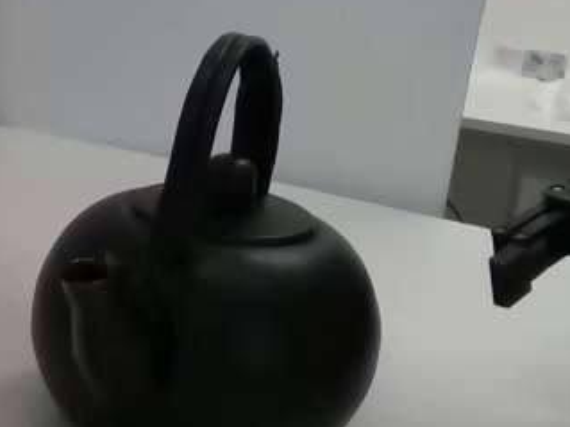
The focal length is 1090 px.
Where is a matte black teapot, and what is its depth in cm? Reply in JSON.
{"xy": [208, 320], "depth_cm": 36.7}
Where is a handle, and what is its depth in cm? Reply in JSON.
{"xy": [247, 56], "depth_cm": 42.8}
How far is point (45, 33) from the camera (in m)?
0.928
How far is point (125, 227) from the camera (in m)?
0.400
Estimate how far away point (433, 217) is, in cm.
83.3
